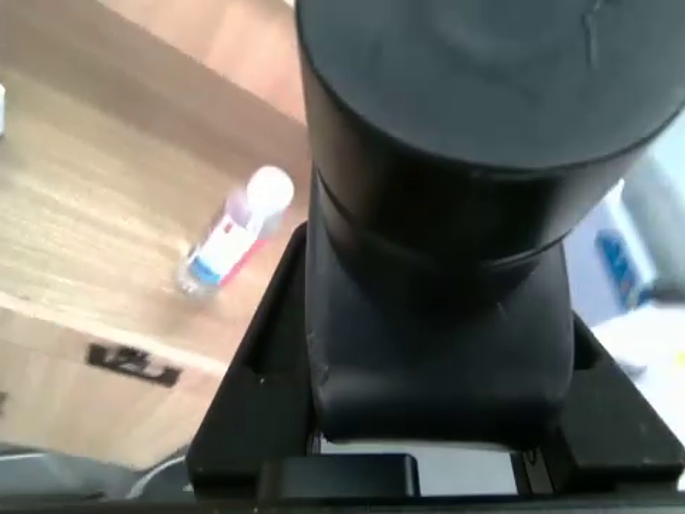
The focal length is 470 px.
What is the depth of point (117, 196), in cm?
54.5
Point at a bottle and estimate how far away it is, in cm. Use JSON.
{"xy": [234, 233], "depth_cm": 43.7}
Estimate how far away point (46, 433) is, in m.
0.704
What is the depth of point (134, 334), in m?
0.488
